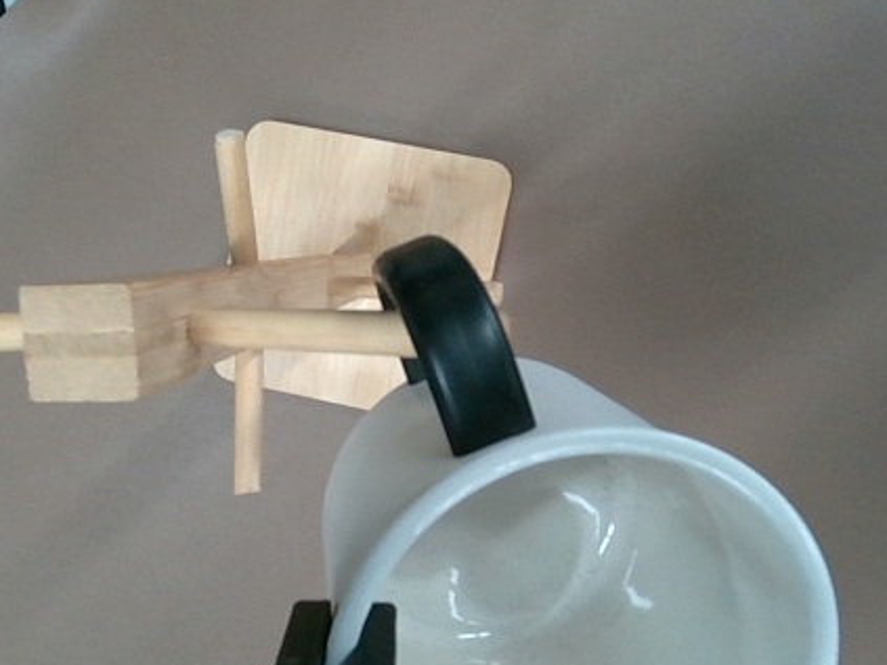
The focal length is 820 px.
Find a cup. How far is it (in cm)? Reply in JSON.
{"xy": [592, 569], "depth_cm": 21.7}
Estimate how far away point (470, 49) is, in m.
0.473
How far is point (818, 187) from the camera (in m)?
0.460
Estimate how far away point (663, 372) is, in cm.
48.8
